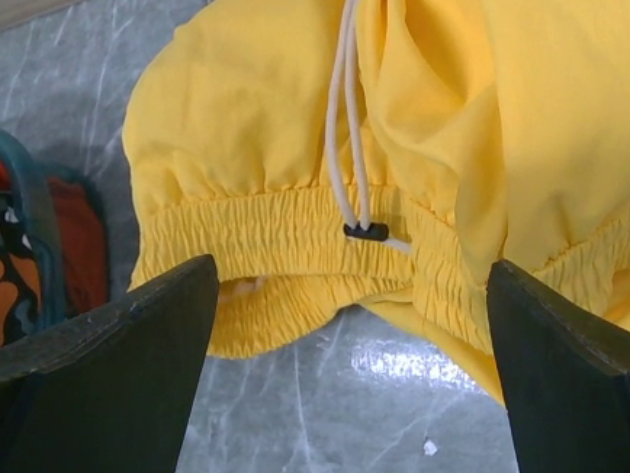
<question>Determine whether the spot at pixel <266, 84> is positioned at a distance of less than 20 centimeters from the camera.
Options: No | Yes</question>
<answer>No</answer>
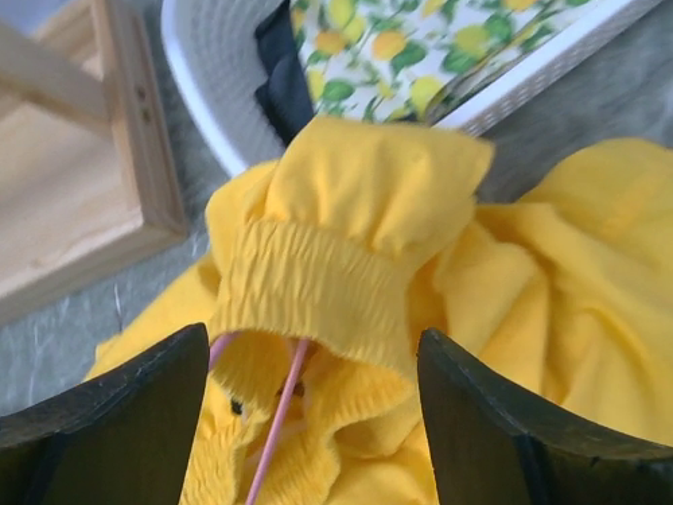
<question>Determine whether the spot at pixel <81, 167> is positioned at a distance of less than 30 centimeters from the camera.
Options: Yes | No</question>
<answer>No</answer>
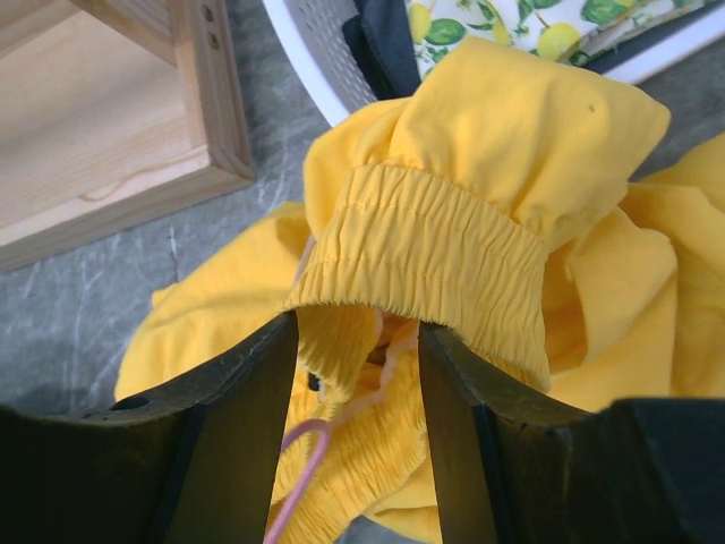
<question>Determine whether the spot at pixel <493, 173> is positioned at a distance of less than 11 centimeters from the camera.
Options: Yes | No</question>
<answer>No</answer>
